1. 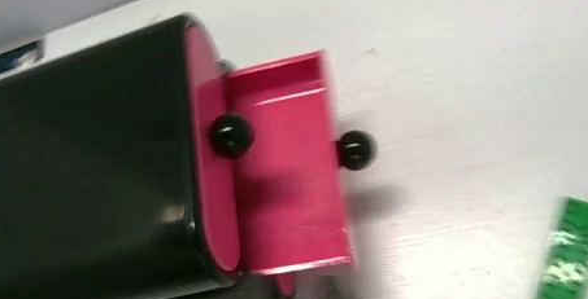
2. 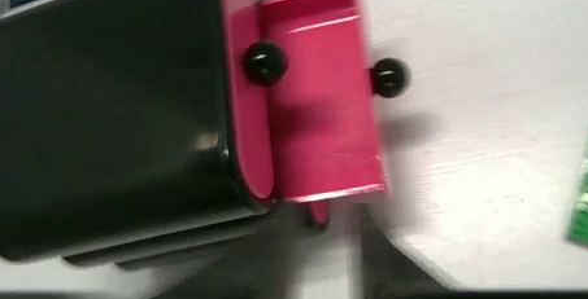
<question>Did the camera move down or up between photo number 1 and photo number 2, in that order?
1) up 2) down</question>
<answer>2) down</answer>
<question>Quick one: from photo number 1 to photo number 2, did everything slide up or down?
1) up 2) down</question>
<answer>1) up</answer>
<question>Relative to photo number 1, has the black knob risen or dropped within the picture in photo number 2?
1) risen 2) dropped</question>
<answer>1) risen</answer>
